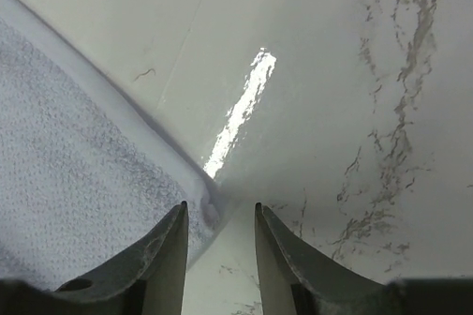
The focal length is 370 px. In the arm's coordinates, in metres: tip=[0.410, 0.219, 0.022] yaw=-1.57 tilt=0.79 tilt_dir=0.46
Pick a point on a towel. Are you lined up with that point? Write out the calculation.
Towel: pixel (51, 175)
Spot straight below the gripper: (230, 209)
Error right in the picture ≈ -0.109 m
Error up in the picture ≈ 0.006 m
Picture right, in the arm's axes = (cos(yaw), sin(yaw)) = (cos(-1.57), sin(-1.57)) = (0.001, -1.000)
Picture up, in the arm's axes = (-sin(yaw), cos(yaw)) = (1.000, 0.001)
Move = error right * picture right + error up * picture up = -0.109 * (0.001, -1.000) + 0.006 * (1.000, 0.001) = (0.006, 0.109) m
Goal = tip + move = (0.410, 0.219) + (0.006, 0.109) = (0.416, 0.328) m
Distance to move = sqrt(0.006^2 + 0.109^2) = 0.109 m
Lined up (within 0.02 m)? 0.109 >= 0.02, so no
